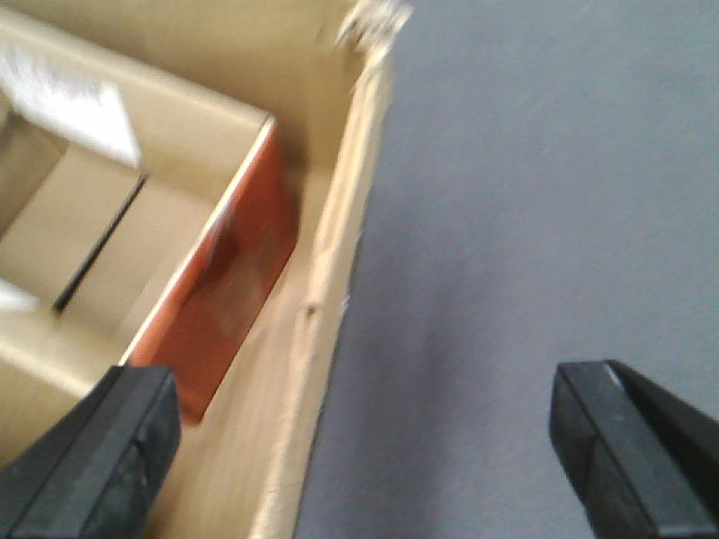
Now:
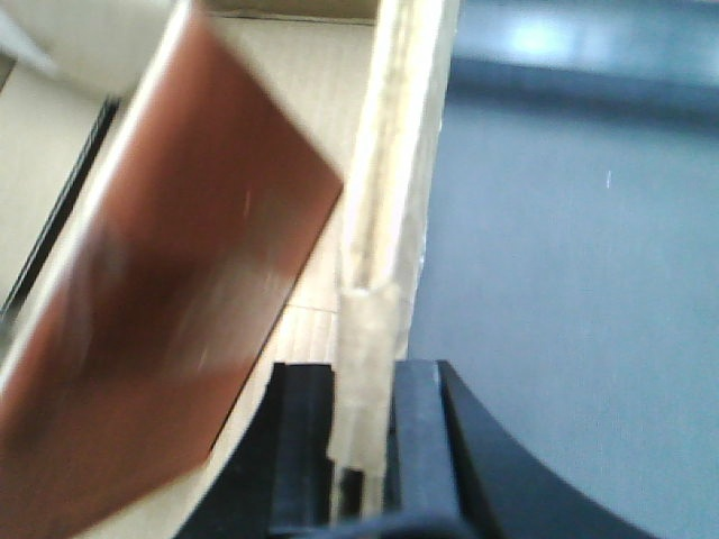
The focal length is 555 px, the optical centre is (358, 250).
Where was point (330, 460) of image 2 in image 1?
moved
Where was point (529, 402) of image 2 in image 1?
[485, 165]
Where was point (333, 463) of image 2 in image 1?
moved
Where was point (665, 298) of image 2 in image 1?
[652, 42]
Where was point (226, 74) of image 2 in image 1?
moved
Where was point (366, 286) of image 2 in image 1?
moved
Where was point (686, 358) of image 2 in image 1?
[668, 110]
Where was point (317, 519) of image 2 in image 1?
on the gripper
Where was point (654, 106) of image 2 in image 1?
out of view
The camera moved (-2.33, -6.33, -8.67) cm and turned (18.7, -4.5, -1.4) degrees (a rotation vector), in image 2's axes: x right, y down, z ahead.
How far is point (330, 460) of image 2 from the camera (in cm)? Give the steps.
Same point in image 1: it moved, so can't triangulate
Depth ≈ 9.1 cm
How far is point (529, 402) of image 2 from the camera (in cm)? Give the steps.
Same point in image 1: (485, 165)
Lens distortion: small
Corrected for the turn = (485, 165) rotated by (-18.7, 4.5, 1.4) degrees = (533, 352)
Shift in y = 352 − 402 = -50 px
Pixels from centre = 352 − 250 = 102 px
Depth = (focal length × move down − pixels from centre × move ahead) / shift = (555 × (-6.33) − 102 × (-8.67)) / (-50) = (-3513.15 − (-884.34)) / (-50) = -2628.81 / (-50) = 52.6 cm
